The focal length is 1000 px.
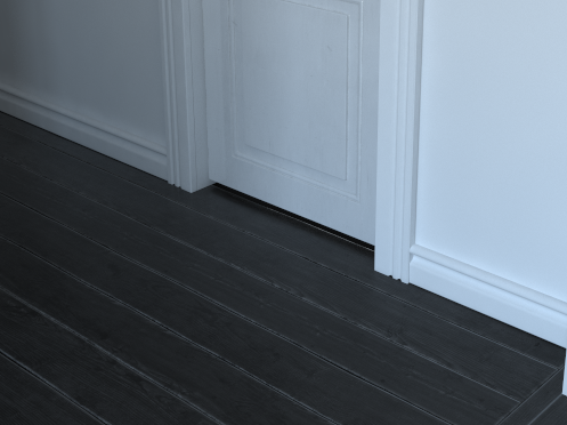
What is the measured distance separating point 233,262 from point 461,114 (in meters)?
0.84

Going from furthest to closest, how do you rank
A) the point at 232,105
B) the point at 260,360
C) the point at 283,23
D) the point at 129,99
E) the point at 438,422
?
the point at 129,99
the point at 232,105
the point at 283,23
the point at 260,360
the point at 438,422

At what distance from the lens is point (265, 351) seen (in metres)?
2.59

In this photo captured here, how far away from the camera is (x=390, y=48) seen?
263 cm

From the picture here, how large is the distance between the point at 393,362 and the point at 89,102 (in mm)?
1756

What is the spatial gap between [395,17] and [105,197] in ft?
4.29

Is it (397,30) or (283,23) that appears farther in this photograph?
(283,23)

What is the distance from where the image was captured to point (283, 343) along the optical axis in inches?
103

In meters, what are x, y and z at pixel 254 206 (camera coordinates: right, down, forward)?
(-0.09, -0.02, 3.35)

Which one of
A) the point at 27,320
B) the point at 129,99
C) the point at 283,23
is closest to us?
the point at 27,320

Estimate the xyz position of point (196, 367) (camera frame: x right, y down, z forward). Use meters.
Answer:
(-0.21, 0.37, 2.54)

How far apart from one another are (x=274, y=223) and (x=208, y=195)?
12.2 inches

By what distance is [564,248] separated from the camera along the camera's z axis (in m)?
2.49

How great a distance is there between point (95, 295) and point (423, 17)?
1183 mm

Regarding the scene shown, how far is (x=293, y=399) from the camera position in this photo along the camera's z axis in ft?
7.92

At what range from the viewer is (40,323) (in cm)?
273

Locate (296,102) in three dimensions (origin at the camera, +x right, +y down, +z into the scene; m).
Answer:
(0.04, -0.34, 3.07)

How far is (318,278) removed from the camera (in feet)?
9.57

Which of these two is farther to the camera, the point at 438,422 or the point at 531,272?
the point at 531,272

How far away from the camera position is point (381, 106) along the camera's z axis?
2720mm

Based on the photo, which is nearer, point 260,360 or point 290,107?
point 260,360

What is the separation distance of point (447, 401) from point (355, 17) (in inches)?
42.5

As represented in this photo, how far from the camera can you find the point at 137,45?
3.44 metres
